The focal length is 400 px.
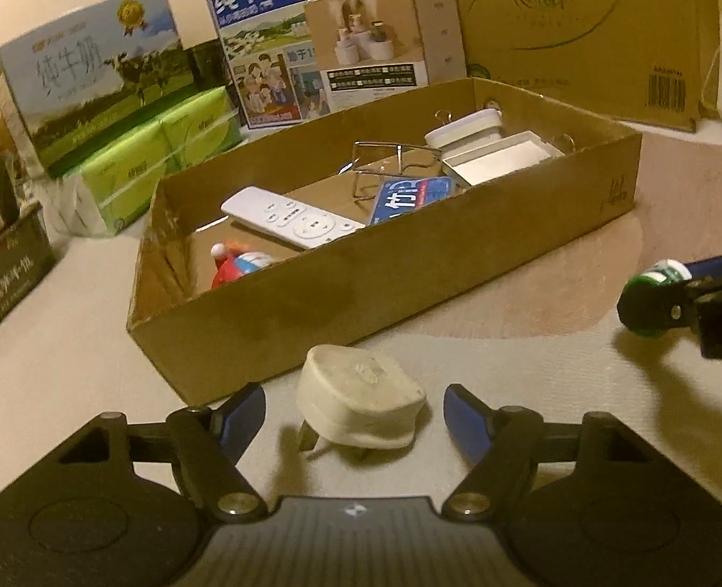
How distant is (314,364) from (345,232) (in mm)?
144

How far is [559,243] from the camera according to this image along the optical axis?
8.99 inches

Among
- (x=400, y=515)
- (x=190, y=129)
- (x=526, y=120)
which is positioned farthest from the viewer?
(x=190, y=129)

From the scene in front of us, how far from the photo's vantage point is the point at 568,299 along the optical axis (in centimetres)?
20.0

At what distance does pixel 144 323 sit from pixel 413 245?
0.414ft

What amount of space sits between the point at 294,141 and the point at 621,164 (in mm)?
270

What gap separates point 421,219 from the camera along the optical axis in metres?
0.174

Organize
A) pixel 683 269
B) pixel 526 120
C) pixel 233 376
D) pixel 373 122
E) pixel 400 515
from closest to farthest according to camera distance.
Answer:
pixel 400 515 → pixel 683 269 → pixel 233 376 → pixel 526 120 → pixel 373 122

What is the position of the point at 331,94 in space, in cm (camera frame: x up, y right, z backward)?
(23.0, -3.4, -41.5)

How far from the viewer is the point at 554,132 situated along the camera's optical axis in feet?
0.950

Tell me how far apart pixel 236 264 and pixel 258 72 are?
0.451 meters

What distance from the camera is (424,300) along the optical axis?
0.680 ft

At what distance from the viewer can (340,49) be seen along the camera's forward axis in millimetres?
367

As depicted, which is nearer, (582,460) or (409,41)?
(582,460)

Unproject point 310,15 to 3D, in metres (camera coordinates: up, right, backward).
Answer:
(0.304, -0.054, -0.351)

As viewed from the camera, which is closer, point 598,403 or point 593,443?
point 593,443

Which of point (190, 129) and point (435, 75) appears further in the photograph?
point (190, 129)

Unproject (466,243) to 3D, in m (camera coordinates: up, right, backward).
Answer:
(0.025, 0.054, -0.195)

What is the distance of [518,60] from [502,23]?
5.2 cm

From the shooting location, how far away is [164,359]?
0.544 ft

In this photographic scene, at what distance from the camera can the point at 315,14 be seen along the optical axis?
0.348 m

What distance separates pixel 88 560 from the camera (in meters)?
0.038

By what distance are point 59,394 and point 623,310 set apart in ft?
1.157
